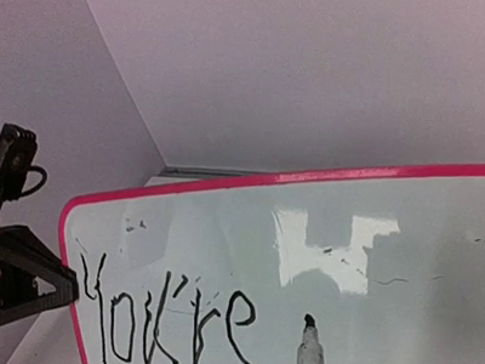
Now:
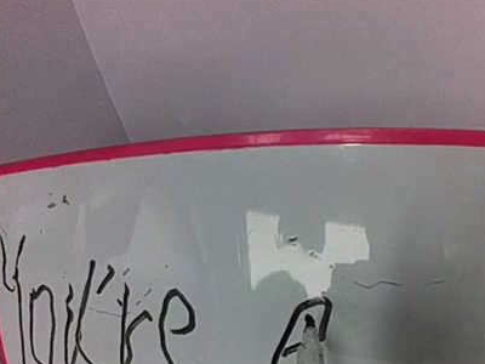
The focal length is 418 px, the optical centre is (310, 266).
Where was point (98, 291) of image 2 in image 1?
[174, 295]
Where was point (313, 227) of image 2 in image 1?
[342, 240]
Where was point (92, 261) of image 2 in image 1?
[168, 272]
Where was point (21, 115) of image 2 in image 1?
[61, 139]
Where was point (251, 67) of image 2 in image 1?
[276, 86]
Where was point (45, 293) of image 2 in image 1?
[125, 299]
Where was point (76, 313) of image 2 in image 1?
[155, 314]
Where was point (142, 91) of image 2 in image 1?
[173, 110]
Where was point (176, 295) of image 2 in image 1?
[239, 295]
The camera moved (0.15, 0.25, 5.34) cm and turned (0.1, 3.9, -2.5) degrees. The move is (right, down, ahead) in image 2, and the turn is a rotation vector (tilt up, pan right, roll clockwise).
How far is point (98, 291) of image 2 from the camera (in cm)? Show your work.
Match in image 1: (174, 295)
Lens distortion: too large to triangulate
Depth: about 17.6 cm
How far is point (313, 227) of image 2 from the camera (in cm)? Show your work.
Match in image 1: (342, 240)
Lens distortion: small
With the camera's turn undone = (342, 240) rotated by (-0.1, -3.9, 2.5) degrees = (315, 242)
Parallax in y = 242 - 227 = 15 px
Pixels from centre = 242 - 266 = -24 px
Depth = (focal length * move down - pixels from centre * move ahead) / parallax = (418 * 0.25 - (-24) * 5.34) / 15 = (104.5 - (-128.16)) / 15 = 232.66 / 15 = 15.5 cm
